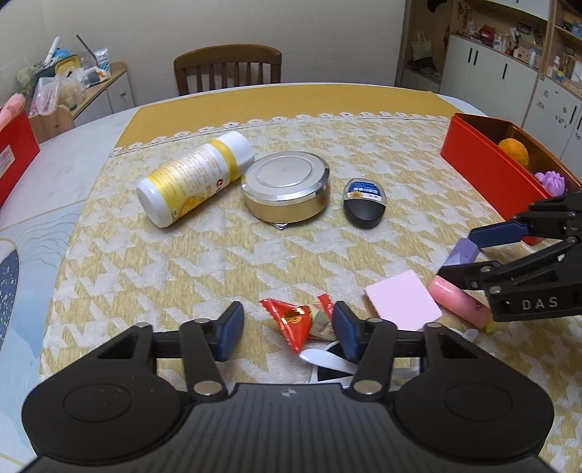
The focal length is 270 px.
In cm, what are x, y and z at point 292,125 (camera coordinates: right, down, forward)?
(0.5, -16.0, 34.8)

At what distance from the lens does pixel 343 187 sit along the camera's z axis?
258mm

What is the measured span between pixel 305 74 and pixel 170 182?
115.5cm

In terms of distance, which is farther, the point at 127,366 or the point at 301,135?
the point at 301,135

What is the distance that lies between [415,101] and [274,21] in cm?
80.1

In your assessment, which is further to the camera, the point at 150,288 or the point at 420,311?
the point at 150,288

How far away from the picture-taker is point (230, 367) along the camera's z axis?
0.145 meters

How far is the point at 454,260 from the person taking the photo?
18.1cm

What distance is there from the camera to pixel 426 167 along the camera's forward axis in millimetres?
293

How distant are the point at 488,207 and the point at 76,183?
1.691 feet

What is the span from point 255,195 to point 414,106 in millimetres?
422

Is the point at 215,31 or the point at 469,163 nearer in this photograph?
the point at 469,163

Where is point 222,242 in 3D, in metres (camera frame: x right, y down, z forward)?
(-0.052, 0.000, 0.209)

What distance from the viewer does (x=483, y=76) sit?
4.924 feet

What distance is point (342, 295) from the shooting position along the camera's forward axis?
0.179 m

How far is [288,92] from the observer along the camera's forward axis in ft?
1.473

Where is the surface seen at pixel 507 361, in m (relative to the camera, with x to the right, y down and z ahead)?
(0.160, 0.087, 0.136)

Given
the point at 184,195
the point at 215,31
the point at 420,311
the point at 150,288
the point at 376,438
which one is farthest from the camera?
the point at 215,31

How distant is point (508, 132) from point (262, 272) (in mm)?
461

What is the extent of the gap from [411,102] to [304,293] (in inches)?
19.08

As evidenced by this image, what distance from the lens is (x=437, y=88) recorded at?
2.097 meters

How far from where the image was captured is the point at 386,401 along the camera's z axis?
55 millimetres

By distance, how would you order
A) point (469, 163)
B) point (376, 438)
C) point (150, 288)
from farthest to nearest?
point (469, 163) > point (150, 288) > point (376, 438)
